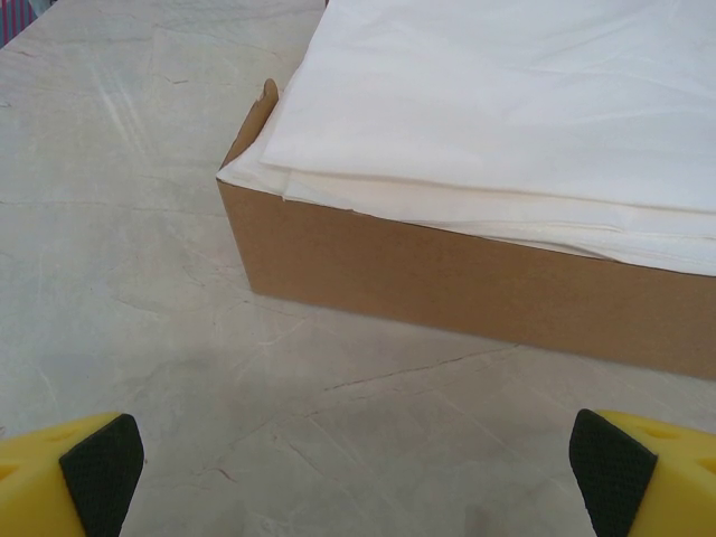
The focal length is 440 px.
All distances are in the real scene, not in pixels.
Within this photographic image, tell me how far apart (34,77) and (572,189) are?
1.030 ft

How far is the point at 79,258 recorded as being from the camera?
0.602 feet

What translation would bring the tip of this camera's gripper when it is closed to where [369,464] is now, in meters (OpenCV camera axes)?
(0.005, 0.025, 0.042)

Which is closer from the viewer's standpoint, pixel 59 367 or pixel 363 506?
pixel 363 506

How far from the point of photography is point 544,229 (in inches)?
4.52

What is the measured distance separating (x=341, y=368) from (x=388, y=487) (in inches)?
1.61

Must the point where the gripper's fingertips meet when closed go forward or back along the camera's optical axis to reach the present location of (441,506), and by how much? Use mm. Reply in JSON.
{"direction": "forward", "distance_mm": 35}

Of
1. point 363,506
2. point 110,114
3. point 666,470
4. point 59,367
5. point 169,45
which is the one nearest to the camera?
point 666,470

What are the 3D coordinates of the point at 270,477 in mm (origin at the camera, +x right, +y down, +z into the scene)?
(-25, 63, 133)

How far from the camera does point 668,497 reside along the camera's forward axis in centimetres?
6.6

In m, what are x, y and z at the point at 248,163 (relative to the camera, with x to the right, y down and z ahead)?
(-0.030, -0.031, 0.127)

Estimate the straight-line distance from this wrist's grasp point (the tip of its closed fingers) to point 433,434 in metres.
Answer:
0.057

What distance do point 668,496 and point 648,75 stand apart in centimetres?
14.2

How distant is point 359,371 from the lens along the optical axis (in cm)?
15.3

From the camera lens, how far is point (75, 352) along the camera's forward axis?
15.8cm

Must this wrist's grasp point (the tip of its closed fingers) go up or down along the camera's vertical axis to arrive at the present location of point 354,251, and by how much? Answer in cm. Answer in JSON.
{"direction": "up", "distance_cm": 4.1}

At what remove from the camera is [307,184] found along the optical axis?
12.2 cm

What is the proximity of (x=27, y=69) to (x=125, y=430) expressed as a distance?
0.294 meters

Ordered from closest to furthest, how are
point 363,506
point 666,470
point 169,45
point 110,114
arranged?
point 666,470, point 363,506, point 110,114, point 169,45

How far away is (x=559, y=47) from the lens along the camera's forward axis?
162mm

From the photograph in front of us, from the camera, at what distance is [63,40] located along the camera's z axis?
0.299 meters

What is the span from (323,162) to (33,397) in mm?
127

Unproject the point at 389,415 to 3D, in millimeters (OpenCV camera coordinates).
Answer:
(13, 48, 144)

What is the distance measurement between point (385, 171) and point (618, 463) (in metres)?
0.086

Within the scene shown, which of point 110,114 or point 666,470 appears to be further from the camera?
point 110,114

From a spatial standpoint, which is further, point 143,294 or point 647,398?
point 143,294

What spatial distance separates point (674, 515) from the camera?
0.065 metres
